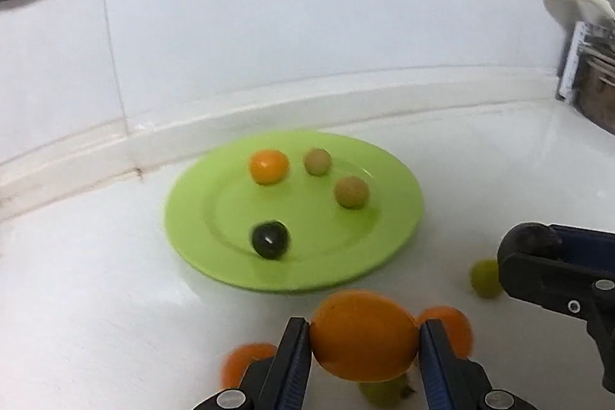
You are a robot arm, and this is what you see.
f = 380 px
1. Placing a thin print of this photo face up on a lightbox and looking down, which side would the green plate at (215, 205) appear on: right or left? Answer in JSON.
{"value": "left"}
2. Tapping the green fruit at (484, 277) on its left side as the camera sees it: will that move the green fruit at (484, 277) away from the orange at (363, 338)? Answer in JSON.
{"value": "yes"}
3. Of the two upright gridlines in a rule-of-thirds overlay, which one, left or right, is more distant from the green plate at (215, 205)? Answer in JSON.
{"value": "right"}
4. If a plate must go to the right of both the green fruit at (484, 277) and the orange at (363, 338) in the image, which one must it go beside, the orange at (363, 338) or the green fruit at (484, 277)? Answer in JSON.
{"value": "the green fruit"}
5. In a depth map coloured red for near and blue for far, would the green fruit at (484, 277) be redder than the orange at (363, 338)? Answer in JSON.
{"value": "no"}
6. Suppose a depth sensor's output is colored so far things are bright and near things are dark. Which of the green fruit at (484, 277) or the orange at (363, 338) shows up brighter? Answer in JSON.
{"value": "the green fruit"}
